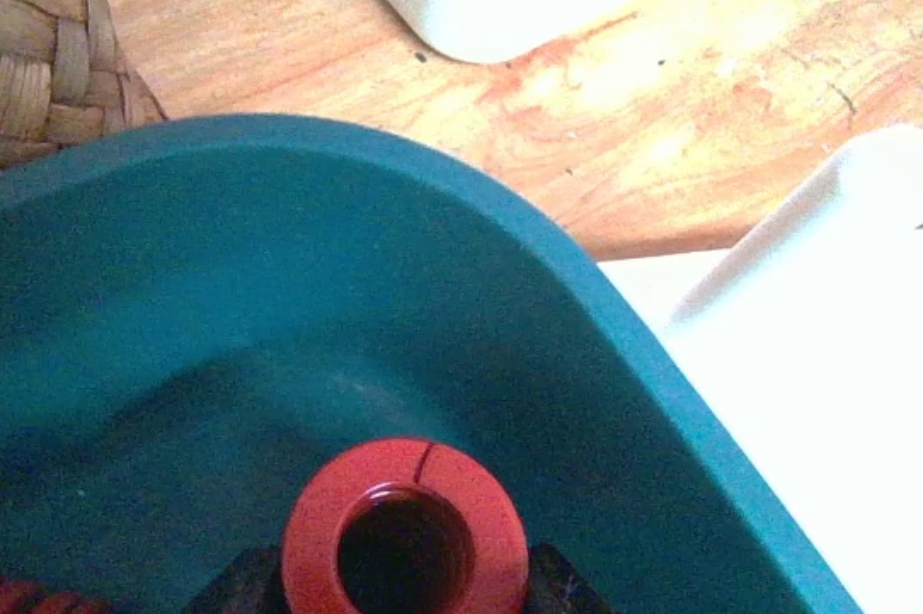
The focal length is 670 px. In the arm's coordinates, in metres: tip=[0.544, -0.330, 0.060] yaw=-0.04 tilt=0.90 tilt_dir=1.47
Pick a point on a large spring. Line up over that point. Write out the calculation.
Large spring: pixel (406, 473)
Where the gripper would land: (385, 590)
Offset right in the picture ≈ 0.001 m
Offset up in the picture ≈ 0.011 m
Picture right, in the arm's axes = (cos(yaw), sin(yaw)) = (cos(-0.04), sin(-0.04)) = (0.999, -0.040)
Picture up, in the arm's axes = (-sin(yaw), cos(yaw)) = (0.040, 0.999)
Move = offset right * picture right + offset up * picture up = 0.001 * (0.999, -0.040) + 0.011 * (0.040, 0.999) = (0.001, 0.011) m
Goal = tip + move = (0.544, -0.330) + (0.001, 0.011) = (0.545, -0.319) m
Distance to move = sqrt(0.001^2 + 0.011^2) = 0.011 m
Lined up to begin with (within 0.02 m)? 0.011 < 0.02, so yes
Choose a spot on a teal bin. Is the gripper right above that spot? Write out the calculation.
Teal bin: pixel (174, 300)
Where the gripper would land: (385, 590)
Offset right in the picture ≈ -0.035 m
Offset up in the picture ≈ 0.041 m
Picture right, in the arm's axes = (cos(yaw), sin(yaw)) = (cos(-0.04), sin(-0.04)) = (0.999, -0.040)
Picture up, in the arm's axes = (-sin(yaw), cos(yaw)) = (0.040, 0.999)
Move = offset right * picture right + offset up * picture up = -0.035 * (0.999, -0.040) + 0.041 * (0.040, 0.999) = (-0.033, 0.042) m
Goal = tip + move = (0.544, -0.330) + (-0.033, 0.042) = (0.511, -0.288) m
Distance to move = sqrt((-0.033)^2 + 0.042^2) = 0.053 m
Lined up (within 0.02 m)? 0.053 >= 0.02, so no
